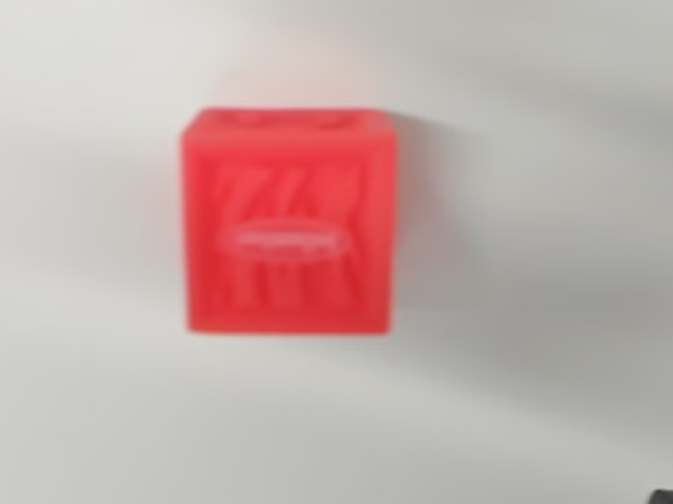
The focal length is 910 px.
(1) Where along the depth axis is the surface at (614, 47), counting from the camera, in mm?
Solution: 270 millimetres
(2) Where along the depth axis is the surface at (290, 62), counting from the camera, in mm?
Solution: 267 millimetres
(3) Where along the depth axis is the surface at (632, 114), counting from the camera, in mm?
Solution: 276 millimetres
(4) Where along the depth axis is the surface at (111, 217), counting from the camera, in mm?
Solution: 278 millimetres
